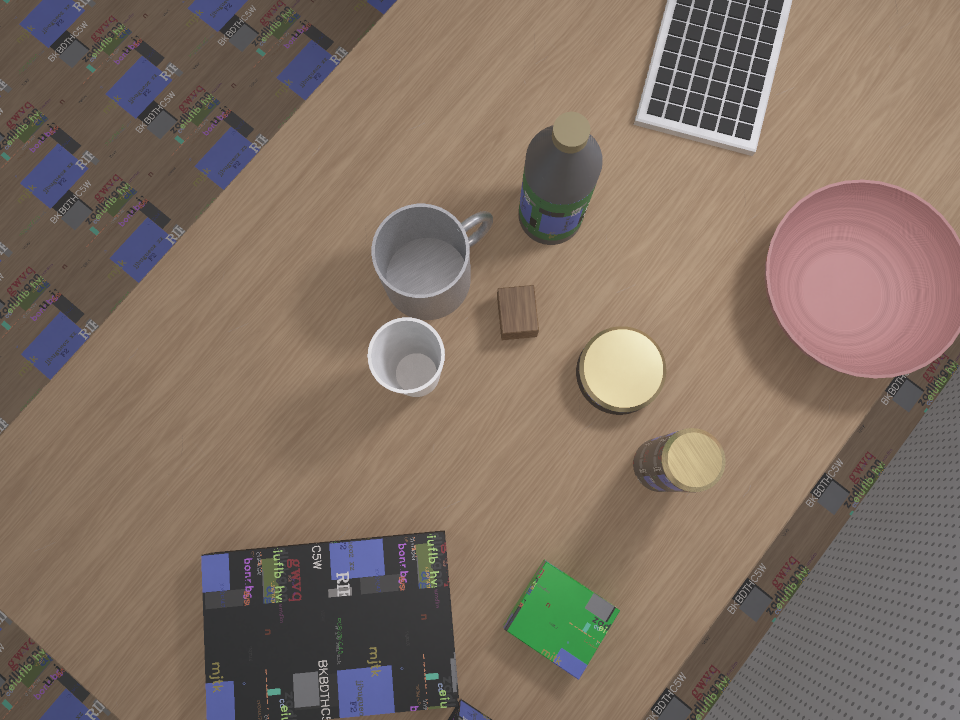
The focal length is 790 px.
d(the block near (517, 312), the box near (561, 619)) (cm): 29
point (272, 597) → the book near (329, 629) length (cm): 6
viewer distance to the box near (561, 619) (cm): 73
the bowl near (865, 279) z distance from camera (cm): 81
